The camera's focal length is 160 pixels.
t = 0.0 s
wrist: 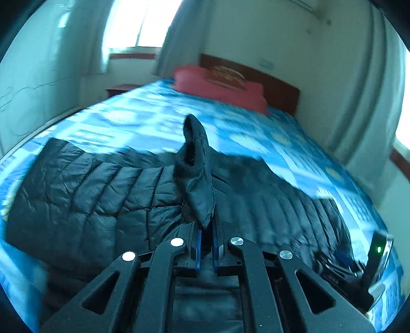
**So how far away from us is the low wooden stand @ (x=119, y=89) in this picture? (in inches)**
approximately 49.3 inches

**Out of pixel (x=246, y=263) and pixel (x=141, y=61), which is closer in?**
pixel (x=246, y=263)

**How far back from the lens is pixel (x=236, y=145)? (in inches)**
approximately 21.9 inches

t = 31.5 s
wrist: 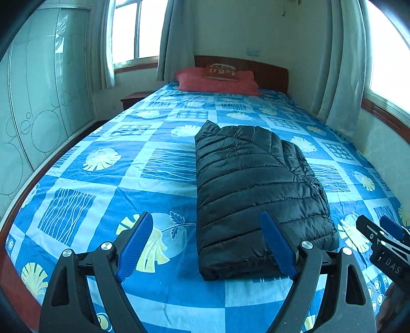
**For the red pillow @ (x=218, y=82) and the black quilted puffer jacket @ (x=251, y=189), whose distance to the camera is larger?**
the red pillow

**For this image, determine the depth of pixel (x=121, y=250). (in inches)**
approximately 2.6 inches

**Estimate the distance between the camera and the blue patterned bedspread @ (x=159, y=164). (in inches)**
approximately 16.5 inches

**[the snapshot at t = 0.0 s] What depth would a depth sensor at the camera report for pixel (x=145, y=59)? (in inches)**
approximately 53.7 inches

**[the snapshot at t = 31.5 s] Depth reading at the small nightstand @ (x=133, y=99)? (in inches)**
approximately 60.9 inches

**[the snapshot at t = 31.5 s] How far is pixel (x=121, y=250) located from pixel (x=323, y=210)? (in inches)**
approximately 10.8 inches

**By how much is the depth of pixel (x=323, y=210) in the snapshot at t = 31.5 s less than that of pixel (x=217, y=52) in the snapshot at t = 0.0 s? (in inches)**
43.3 inches

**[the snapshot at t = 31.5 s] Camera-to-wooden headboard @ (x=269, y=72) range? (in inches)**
approximately 59.7 inches

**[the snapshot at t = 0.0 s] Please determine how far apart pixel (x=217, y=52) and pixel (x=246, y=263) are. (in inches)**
approximately 70.3 inches

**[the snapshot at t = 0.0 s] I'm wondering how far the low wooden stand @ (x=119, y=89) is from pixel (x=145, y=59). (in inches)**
approximately 19.8 inches

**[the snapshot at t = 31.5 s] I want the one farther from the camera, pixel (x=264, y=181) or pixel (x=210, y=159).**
pixel (x=210, y=159)

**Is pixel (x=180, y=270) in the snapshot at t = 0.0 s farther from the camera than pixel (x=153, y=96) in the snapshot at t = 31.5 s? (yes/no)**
no

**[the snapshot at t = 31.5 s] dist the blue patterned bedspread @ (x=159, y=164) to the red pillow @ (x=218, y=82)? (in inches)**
approximately 49.6 inches

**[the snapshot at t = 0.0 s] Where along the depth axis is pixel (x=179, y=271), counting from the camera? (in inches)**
approximately 2.5 inches

